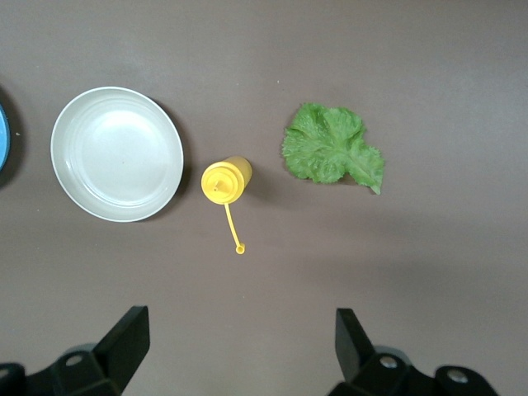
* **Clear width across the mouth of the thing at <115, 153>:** 18.7 cm
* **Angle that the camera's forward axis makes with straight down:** 11°
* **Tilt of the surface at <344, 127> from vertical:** 72°
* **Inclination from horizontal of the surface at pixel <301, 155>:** 10°
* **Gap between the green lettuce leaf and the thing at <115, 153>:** 14.7 cm
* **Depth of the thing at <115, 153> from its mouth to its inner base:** 2.1 cm
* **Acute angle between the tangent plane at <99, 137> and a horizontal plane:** 3°
